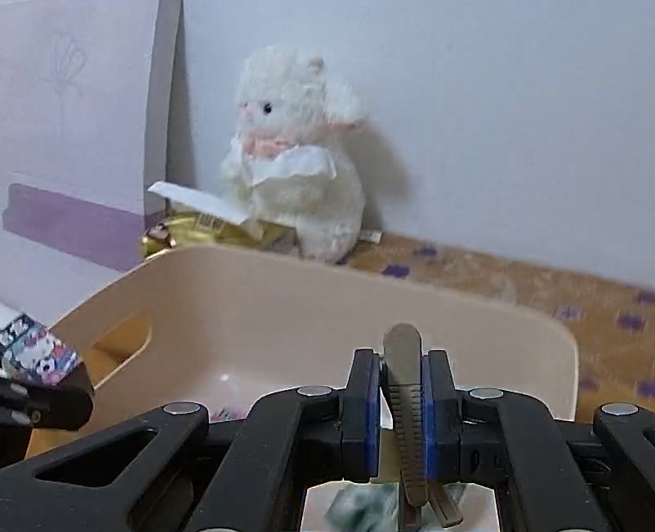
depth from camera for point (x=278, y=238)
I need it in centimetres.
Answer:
59.4 centimetres
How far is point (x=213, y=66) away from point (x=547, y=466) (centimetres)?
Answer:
76.8 centimetres
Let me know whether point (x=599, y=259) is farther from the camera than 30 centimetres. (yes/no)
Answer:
Yes
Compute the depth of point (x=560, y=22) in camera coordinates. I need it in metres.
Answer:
0.534 metres
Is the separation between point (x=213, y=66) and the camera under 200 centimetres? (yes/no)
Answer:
Yes
